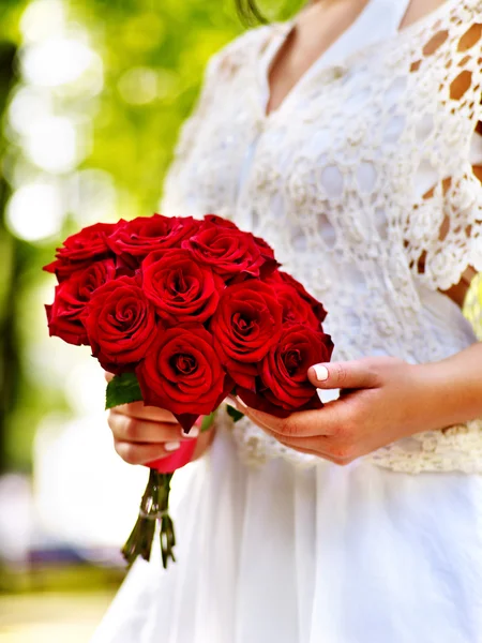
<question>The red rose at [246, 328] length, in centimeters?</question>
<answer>8.0 centimeters</answer>
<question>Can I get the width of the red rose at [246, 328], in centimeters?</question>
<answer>5.3 centimeters</answer>
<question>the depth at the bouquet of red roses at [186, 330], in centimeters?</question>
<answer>87.3 centimeters</answer>
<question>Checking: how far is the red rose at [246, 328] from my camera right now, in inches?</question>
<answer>34.9 inches</answer>
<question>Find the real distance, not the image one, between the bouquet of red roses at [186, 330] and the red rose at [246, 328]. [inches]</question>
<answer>1.9 inches</answer>
